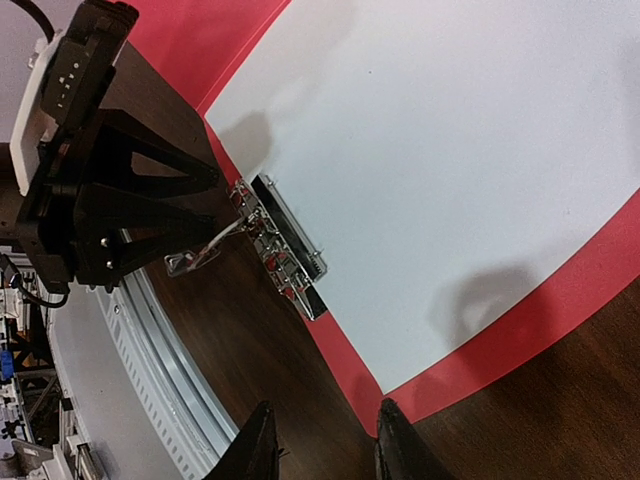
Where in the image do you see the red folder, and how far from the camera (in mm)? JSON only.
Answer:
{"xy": [520, 320], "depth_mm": 119}

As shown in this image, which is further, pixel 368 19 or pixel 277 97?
pixel 277 97

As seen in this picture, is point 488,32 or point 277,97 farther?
point 277,97

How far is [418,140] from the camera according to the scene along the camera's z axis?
0.146 meters

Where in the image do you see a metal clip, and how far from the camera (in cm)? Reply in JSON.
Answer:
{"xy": [283, 244], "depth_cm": 18.3}

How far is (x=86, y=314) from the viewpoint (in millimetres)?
438

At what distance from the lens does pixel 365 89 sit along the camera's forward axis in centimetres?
16.2

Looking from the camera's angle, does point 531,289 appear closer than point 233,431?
Yes

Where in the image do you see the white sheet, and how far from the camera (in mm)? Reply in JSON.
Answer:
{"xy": [451, 170], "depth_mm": 137}

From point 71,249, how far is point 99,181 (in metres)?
0.050

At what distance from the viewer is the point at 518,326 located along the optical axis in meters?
0.119

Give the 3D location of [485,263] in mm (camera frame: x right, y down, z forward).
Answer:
(67, 10, 128)

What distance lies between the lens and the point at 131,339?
332 mm

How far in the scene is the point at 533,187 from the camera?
0.385 feet

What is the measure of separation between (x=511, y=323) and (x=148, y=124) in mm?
352

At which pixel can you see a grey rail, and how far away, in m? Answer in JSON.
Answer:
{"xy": [140, 380], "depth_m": 0.320}

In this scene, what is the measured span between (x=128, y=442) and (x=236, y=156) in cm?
41.3

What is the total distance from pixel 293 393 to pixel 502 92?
0.616ft

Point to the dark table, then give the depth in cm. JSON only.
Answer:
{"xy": [269, 350], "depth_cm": 19.4}

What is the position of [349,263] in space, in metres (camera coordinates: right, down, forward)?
(0.013, 0.012, 0.164)

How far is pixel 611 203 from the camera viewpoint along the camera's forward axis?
0.322 ft

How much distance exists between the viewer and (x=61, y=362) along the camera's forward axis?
577 mm
